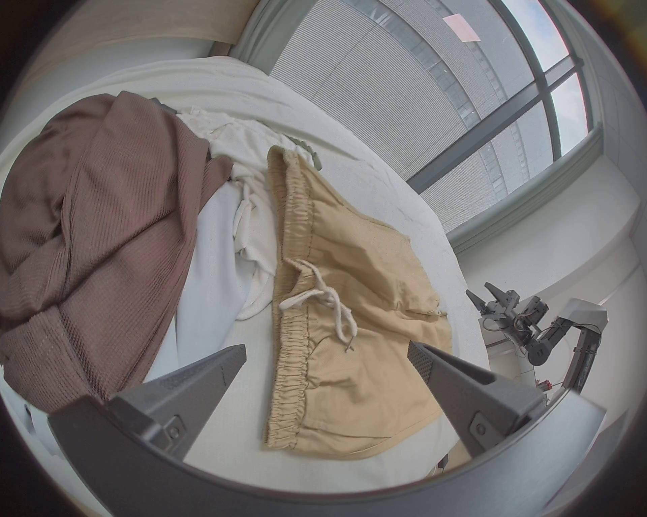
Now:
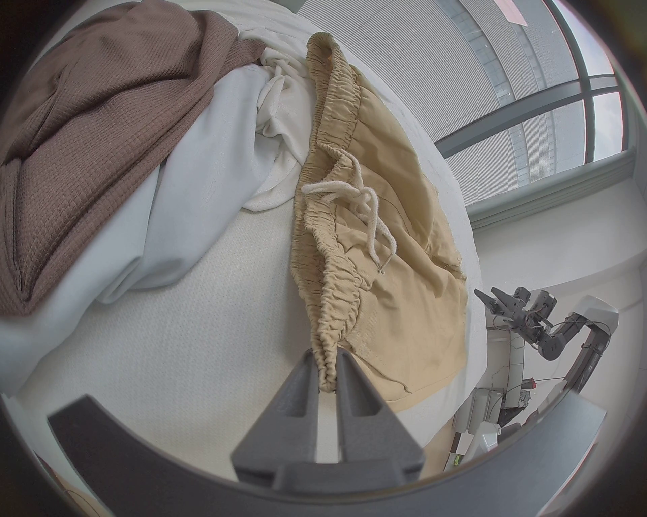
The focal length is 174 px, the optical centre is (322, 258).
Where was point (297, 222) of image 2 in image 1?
[275, 327]
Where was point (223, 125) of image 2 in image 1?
[210, 263]
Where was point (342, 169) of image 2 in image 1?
[305, 278]
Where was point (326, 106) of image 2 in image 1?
[285, 229]
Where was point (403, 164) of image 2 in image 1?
[356, 258]
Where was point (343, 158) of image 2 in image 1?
[304, 271]
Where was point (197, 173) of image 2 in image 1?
[200, 309]
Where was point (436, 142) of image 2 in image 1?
[412, 178]
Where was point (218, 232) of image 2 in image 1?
[220, 342]
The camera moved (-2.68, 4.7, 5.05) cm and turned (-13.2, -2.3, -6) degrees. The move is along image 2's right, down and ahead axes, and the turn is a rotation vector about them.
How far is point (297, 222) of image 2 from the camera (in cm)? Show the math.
Same point in image 1: (275, 327)
Lens distortion: small
With the camera's turn undone = (275, 327) rotated by (13.2, 2.3, 6) degrees = (280, 279)
Shift in y = 279 - 222 = 57 px
Pixels from centre = 279 - 258 = 21 px
Depth = (focal length * move down - pixels from centre * move ahead) / shift = (174 * 4.7 - 21 * 5.05) / 57 = (817.8 - 106.05) / 57 = 711.75 / 57 = 12.5 cm
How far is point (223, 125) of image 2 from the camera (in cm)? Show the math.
Same point in image 1: (210, 263)
Lens distortion: too large to triangulate
Depth ~ 8.3 cm
